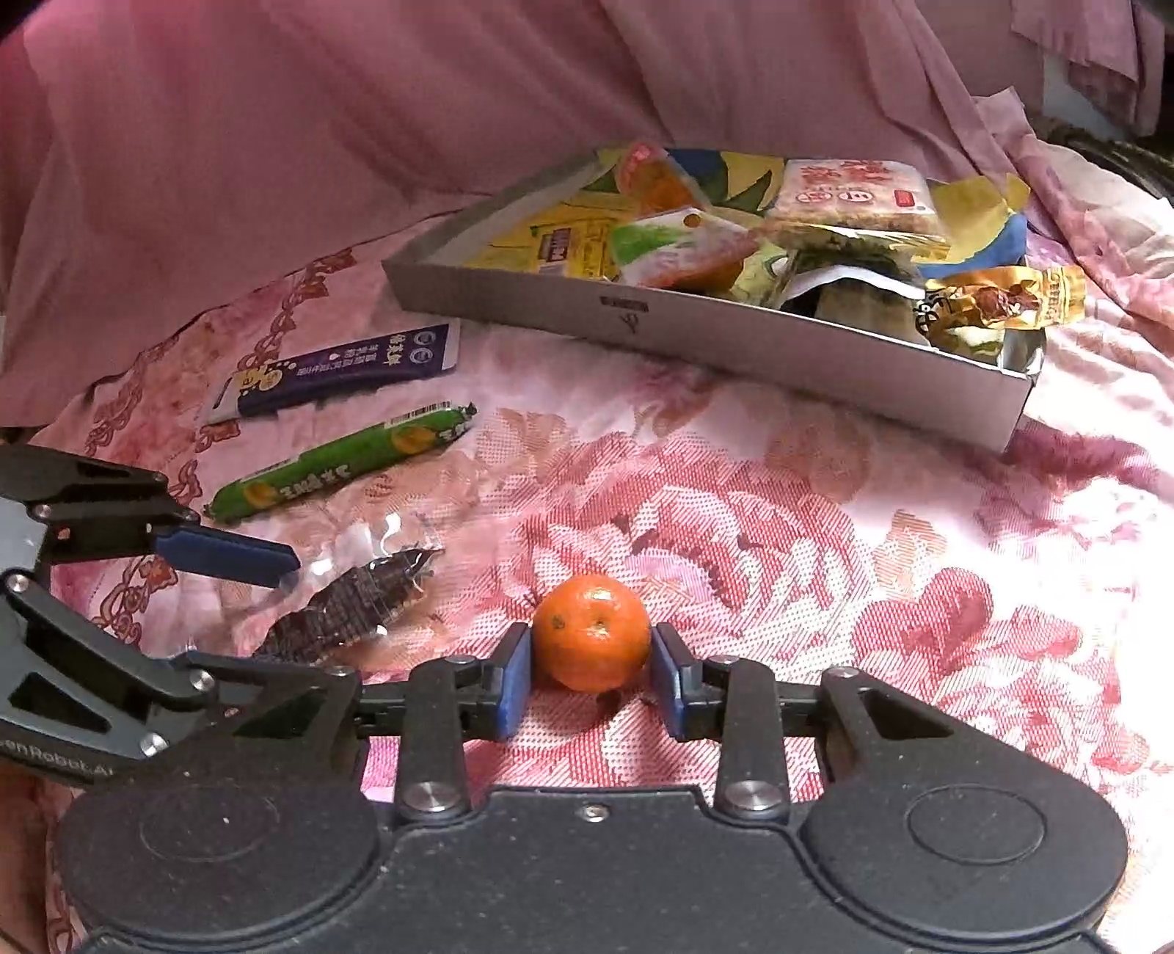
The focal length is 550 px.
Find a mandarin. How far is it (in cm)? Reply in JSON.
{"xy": [592, 633], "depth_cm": 13.3}
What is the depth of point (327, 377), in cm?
26.9
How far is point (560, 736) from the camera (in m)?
0.147
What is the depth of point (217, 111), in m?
0.362
